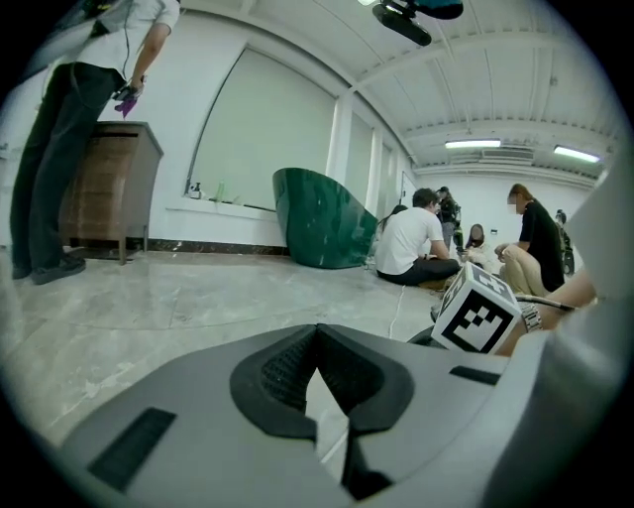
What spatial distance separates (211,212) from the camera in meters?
1.102

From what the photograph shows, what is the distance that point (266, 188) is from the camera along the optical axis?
1.570 metres

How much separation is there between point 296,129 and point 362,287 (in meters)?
2.030

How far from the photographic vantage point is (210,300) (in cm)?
44.6

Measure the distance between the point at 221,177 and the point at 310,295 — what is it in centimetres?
144.1

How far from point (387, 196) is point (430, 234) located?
2.768 metres

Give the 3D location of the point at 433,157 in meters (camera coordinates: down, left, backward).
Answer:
(-2.745, -3.315, -3.189)

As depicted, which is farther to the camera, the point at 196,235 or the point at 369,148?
the point at 369,148

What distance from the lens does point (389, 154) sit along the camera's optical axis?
3.143 m

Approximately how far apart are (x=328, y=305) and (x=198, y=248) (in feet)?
3.904

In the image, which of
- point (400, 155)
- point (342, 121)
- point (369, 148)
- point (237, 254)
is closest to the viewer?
point (237, 254)

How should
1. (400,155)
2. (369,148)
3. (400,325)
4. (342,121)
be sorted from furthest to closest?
(400,155), (369,148), (342,121), (400,325)

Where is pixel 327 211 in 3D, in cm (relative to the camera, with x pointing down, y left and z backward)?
(-30.2, -7.5, -106.0)

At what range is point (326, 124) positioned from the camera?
6.096 ft

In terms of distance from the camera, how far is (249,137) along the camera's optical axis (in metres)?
1.302

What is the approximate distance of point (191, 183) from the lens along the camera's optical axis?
108.1 centimetres

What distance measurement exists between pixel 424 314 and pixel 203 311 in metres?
0.854

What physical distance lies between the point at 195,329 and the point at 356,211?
1242 mm

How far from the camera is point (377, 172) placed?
260.3 cm

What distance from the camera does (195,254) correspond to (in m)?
1.011

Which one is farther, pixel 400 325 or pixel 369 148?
pixel 369 148

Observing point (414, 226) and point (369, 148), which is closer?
point (414, 226)

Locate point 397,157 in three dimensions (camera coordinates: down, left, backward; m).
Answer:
(-2.358, -1.975, -3.038)
